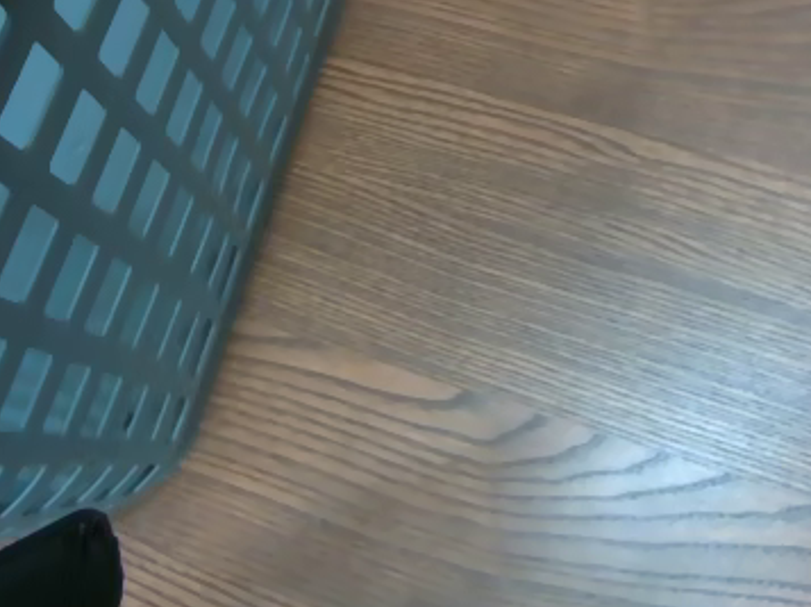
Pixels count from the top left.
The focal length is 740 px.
how far forward must the claw go to be level with the basket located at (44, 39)
Answer in centimetres. Just the number.
12.4

What's the planar correction from the current tool axis to the basket, in centimetres?
left 11.4, up 4.8

